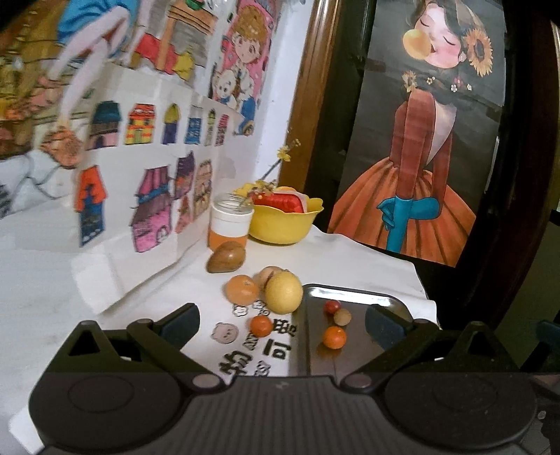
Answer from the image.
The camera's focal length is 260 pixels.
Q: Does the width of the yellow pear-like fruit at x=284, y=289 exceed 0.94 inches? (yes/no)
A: Yes.
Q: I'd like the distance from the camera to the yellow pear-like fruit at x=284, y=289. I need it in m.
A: Estimated at 0.365 metres.
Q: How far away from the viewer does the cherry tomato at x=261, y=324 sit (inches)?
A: About 12.8 inches.
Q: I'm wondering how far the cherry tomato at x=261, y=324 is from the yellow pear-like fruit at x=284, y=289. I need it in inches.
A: Around 2.5 inches.
